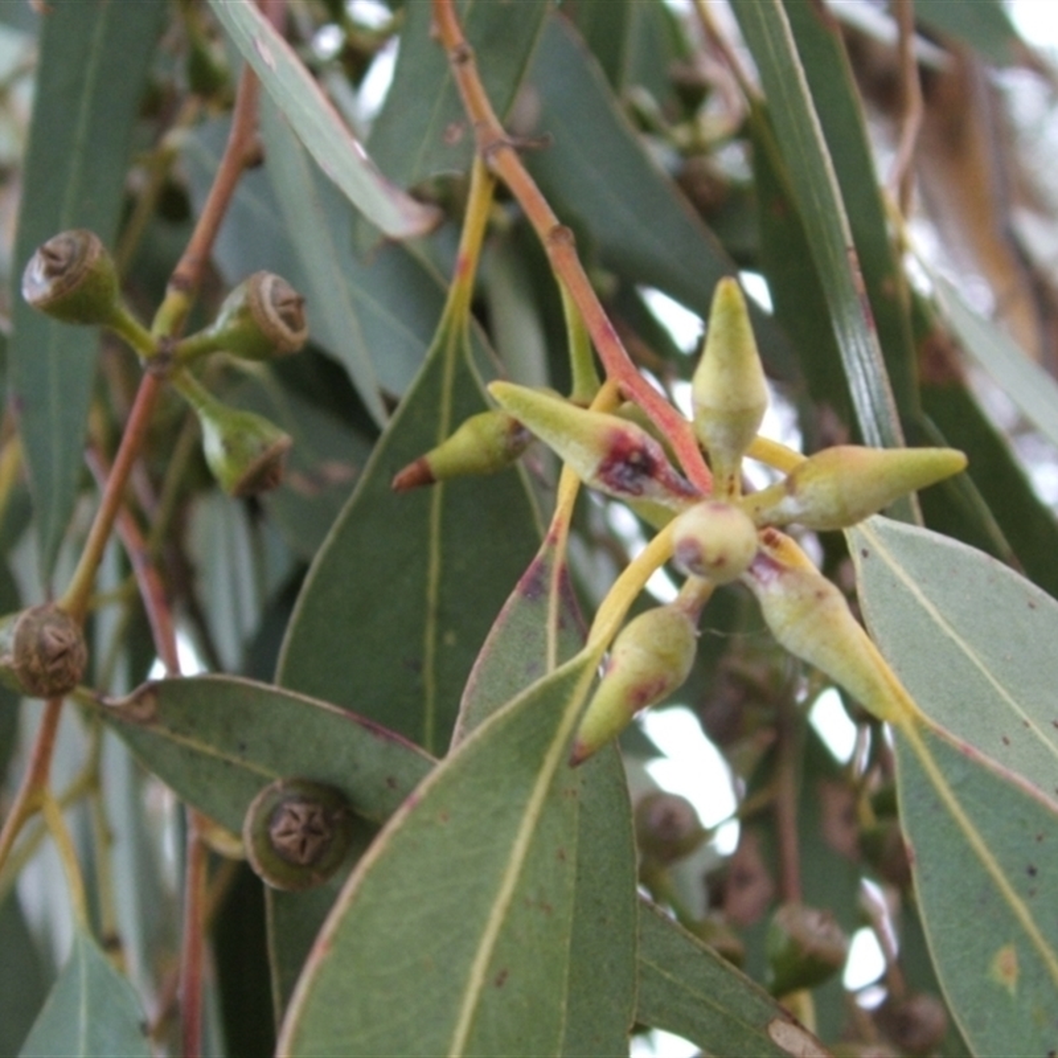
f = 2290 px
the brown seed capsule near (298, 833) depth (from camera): 6 inches
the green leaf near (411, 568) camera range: 7 inches
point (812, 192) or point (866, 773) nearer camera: Point (812, 192)
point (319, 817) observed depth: 6 inches
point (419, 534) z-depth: 7 inches
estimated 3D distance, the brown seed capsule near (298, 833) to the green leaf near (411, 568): 1 inch
